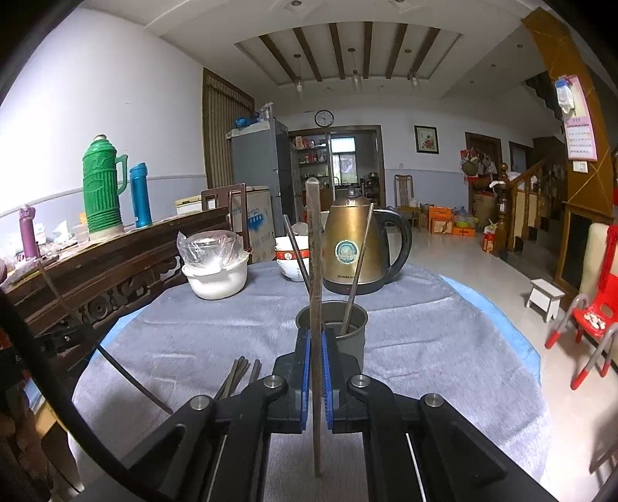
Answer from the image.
- distance camera to pixel (280, 452): 19.4 centimetres
- distance camera to pixel (404, 377): 28.0 centimetres
- distance camera to pixel (334, 136): 426.9 centimetres
- distance camera to pixel (279, 450): 19.6 centimetres
